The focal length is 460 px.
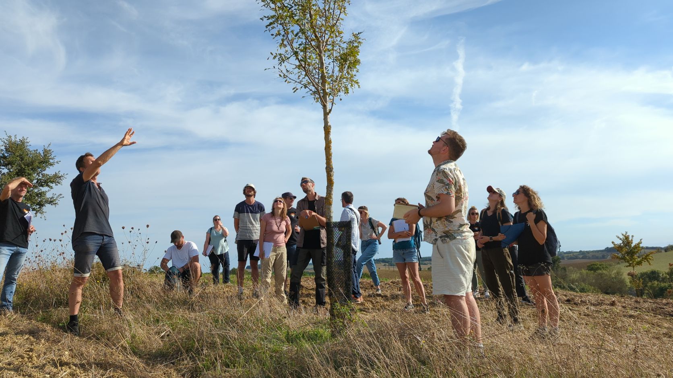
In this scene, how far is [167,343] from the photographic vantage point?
523 centimetres

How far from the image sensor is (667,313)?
29.4 feet

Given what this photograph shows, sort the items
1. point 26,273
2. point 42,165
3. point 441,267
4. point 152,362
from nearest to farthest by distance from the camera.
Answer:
point 441,267 → point 152,362 → point 26,273 → point 42,165

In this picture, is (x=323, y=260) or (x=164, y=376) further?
(x=323, y=260)

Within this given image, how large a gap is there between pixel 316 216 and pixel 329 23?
2.69 metres

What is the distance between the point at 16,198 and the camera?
266 inches

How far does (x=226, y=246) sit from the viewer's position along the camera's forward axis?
9867 millimetres

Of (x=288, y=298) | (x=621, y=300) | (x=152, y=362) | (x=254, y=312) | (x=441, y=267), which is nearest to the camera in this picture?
(x=441, y=267)

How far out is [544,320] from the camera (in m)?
5.27

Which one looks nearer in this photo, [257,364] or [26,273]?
[257,364]

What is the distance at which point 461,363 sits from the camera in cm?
342

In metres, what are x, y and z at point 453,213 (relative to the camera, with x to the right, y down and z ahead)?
(0.99, 0.21, 3.87)

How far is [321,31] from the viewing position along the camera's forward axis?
236 inches

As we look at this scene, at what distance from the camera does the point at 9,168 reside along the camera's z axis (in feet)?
74.3

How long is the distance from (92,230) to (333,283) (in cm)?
297

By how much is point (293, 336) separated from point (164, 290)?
11.4 ft

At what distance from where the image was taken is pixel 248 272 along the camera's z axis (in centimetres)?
1298

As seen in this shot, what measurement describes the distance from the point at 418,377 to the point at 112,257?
4171 mm

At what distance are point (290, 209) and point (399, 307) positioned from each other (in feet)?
13.8

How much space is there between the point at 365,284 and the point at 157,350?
7011 mm

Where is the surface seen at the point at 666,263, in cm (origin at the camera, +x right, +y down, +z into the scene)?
(1499, 337, 2078)

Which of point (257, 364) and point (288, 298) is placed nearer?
point (257, 364)

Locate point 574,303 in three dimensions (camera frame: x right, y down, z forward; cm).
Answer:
(497, 239, 954)
